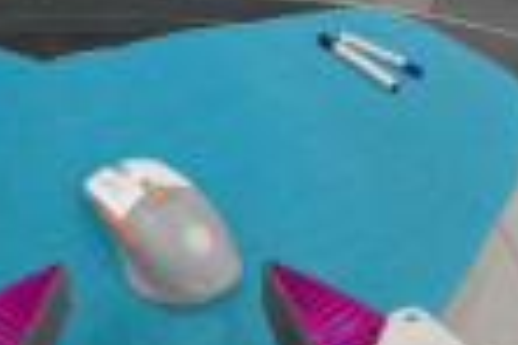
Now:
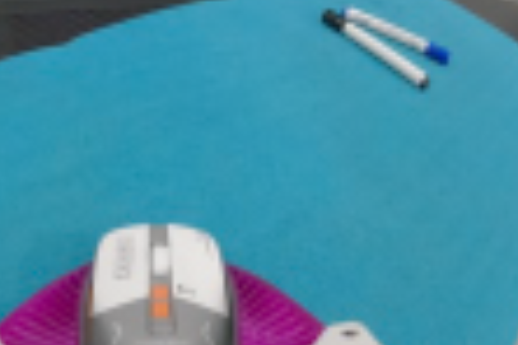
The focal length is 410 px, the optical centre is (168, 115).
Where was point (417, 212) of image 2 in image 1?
[369, 165]
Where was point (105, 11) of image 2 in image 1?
[146, 34]
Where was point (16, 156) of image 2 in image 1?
[84, 110]
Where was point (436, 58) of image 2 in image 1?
[411, 72]
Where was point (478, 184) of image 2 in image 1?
[428, 156]
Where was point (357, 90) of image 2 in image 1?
[335, 89]
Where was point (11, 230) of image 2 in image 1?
[80, 149]
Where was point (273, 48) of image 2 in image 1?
[274, 59]
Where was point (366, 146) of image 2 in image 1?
[335, 123]
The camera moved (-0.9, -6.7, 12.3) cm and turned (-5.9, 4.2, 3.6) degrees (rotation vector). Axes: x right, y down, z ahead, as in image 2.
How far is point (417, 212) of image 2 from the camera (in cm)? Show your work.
In image 1: (369, 165)
Lens distortion: too large to triangulate
Depth by eye ≈ 23.7 cm
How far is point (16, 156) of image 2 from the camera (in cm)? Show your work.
In image 1: (84, 110)
Lens distortion: too large to triangulate
Depth by eye ≈ 26.6 cm
